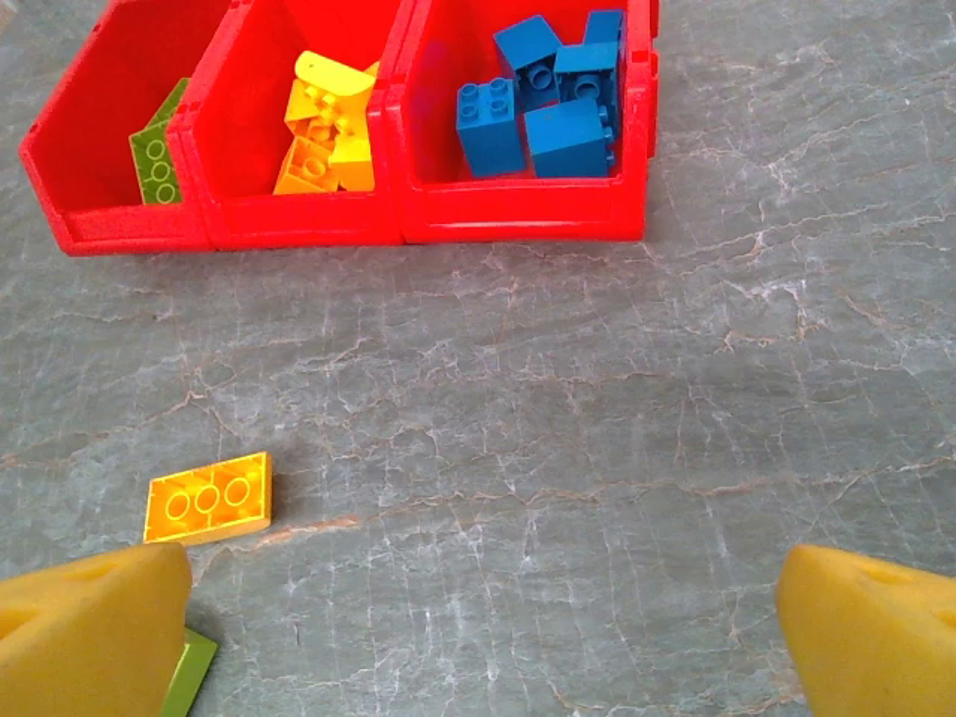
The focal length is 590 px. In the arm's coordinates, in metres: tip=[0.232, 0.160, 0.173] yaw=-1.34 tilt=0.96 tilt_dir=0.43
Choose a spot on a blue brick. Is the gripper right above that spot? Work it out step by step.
Blue brick: at (489, 133)
Where the gripper would land: (599, 622)
Error right in the image ~ -0.032 m
Error up in the image ~ 0.238 m
Image right, in the arm's axes = (cos(yaw), sin(yaw)) = (cos(-1.34), sin(-1.34)) = (0.229, -0.973)
Image up, in the arm's axes = (-sin(yaw), cos(yaw)) = (0.973, 0.229)
Move = error right * image right + error up * image up = -0.032 * (0.229, -0.973) + 0.238 * (0.973, 0.229) = (0.224, 0.086) m
Target = tip + move = (0.232, 0.160) + (0.224, 0.086) = (0.456, 0.246) m
Distance to move = sqrt(0.224**2 + 0.086**2) = 0.240 m
Lined up (within 0.02 m)? 0.240 >= 0.02, so no
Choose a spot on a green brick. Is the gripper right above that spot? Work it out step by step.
Green brick: at (200, 649)
Where the gripper would land: (599, 622)
Error right in the image ~ -0.172 m
Error up in the image ~ -0.009 m
Image right, in the arm's axes = (cos(yaw), sin(yaw)) = (cos(-1.34), sin(-1.34)) = (0.229, -0.973)
Image up, in the arm's axes = (-sin(yaw), cos(yaw)) = (0.973, 0.229)
Move = error right * image right + error up * image up = -0.172 * (0.229, -0.973) + (-0.009) * (0.973, 0.229) = (-0.048, 0.165) m
Target = tip + move = (0.232, 0.160) + (-0.048, 0.165) = (0.184, 0.325) m
Distance to move = sqrt((-0.048)**2 + 0.165**2) = 0.172 m
Lined up (within 0.02 m)? 0.172 >= 0.02, so no
